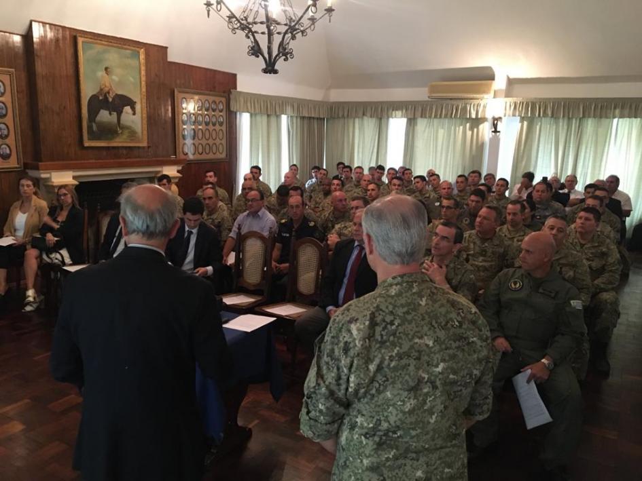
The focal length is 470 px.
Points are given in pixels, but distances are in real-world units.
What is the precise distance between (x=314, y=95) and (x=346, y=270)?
7795mm

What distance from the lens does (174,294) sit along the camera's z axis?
141 centimetres

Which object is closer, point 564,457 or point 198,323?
point 198,323

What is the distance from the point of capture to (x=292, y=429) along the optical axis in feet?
9.21

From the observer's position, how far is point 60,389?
3217mm

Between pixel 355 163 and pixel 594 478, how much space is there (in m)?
8.80

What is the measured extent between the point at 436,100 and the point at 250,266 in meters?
6.62

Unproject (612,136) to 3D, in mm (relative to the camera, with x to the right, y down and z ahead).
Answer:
(5030, -1806, 8180)

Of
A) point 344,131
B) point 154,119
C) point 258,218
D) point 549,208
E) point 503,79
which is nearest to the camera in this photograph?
point 258,218

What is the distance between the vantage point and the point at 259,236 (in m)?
4.06

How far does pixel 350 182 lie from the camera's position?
880 centimetres

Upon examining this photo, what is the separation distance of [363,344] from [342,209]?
4.40m

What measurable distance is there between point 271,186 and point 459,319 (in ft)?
28.8

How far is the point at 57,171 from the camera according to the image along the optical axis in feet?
18.4

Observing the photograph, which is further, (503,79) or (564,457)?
(503,79)

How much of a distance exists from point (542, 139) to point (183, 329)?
28.7 feet

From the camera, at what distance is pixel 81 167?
19.2 ft

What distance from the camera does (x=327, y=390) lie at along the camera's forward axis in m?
1.17

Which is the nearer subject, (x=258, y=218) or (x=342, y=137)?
(x=258, y=218)

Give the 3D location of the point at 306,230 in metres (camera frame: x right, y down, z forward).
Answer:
(-0.14, -0.10, 4.55)

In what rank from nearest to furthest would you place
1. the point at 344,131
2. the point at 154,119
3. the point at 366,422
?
the point at 366,422 < the point at 154,119 < the point at 344,131

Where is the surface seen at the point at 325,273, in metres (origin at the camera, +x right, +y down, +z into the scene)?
(0.03, 0.24, 3.44)

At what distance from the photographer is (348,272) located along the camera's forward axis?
10.7 ft
